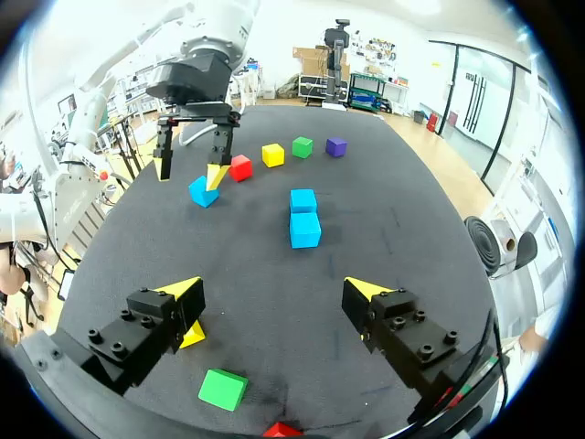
Suppose the camera faces due south. Is the red cube at (240, 167) on the west or east side of the purple cube at (336, 146)?
east

When passing the red cube at (240, 167) over to the purple cube at (336, 146), does the object travel rightward in the photo?
yes

